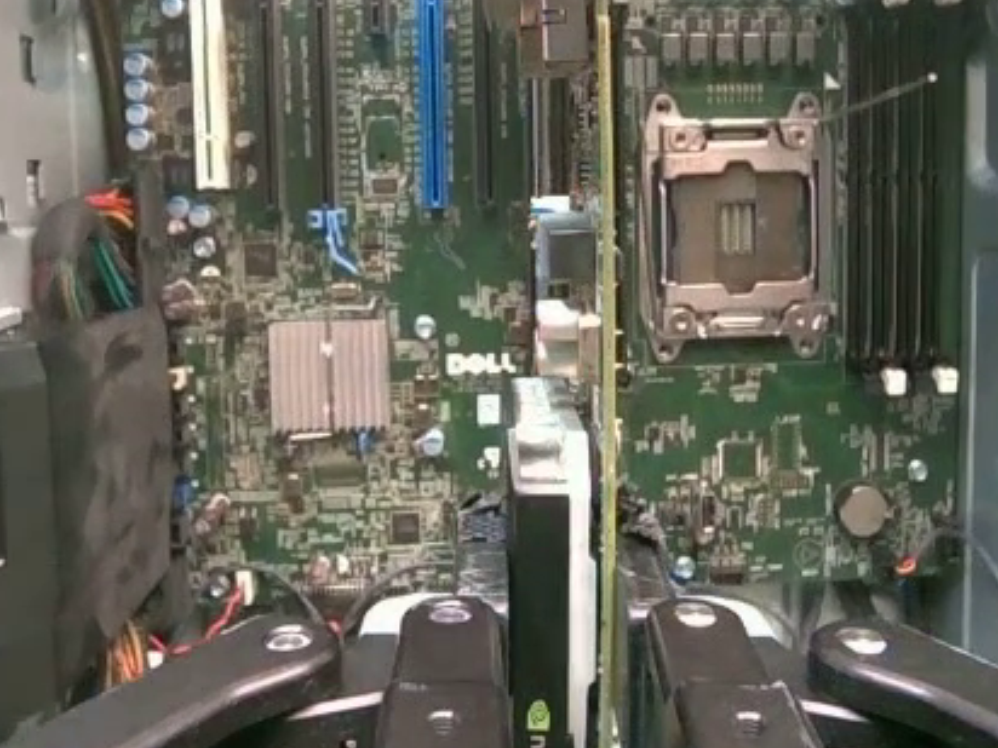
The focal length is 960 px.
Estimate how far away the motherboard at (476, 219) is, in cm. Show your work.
True span ≈ 30.5 cm
Edges: (170, 249), (959, 174)
Span in the image = √((959 - 170)² + (249 - 174)²) = 793 px
Distance from the camera = focal length · true span / span in the image = 960 · 30.5 / 793 = 36.9 cm
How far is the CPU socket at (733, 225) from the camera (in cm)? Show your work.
True span ≈ 8.4 cm
Edges: (732, 120), (736, 338)
Span in the image = √((736 - 732)² + (338 - 120)²) = 218 px
Distance from the camera = focal length · true span / span in the image = 960 · 8.4 / 218 = 37.0 cm
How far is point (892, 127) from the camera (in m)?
0.369
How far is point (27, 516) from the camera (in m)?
0.243
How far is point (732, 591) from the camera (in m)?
0.385
